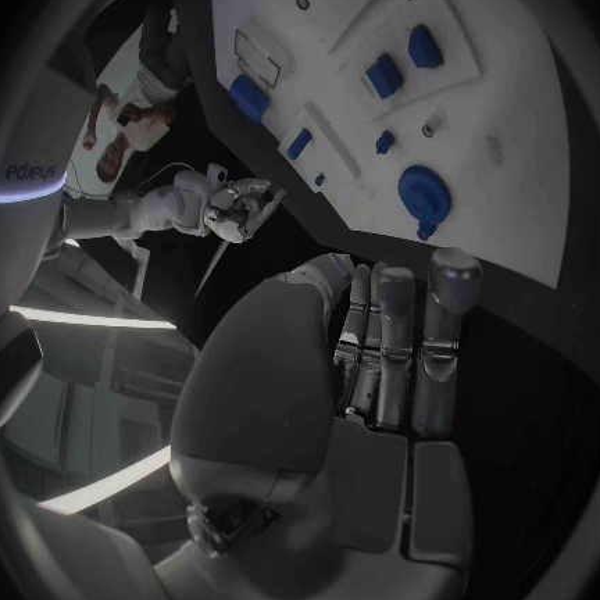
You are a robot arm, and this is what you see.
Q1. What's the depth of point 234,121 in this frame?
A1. Maybe 39.0 centimetres.

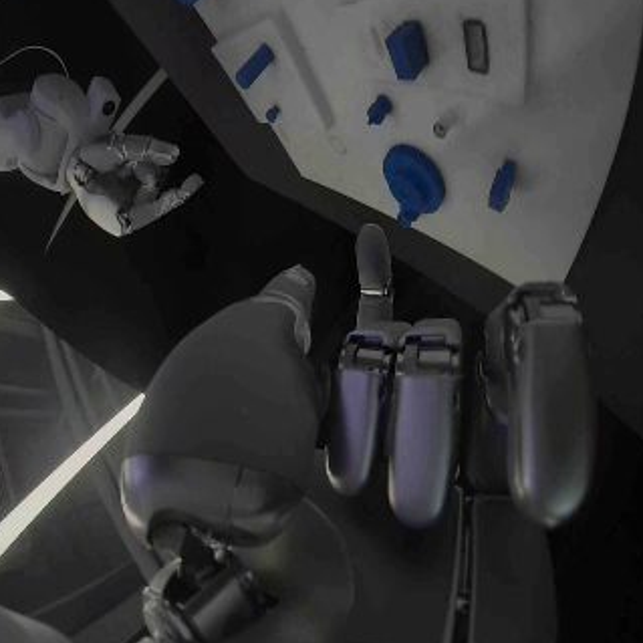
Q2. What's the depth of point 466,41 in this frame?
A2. Maybe 9.5 centimetres.

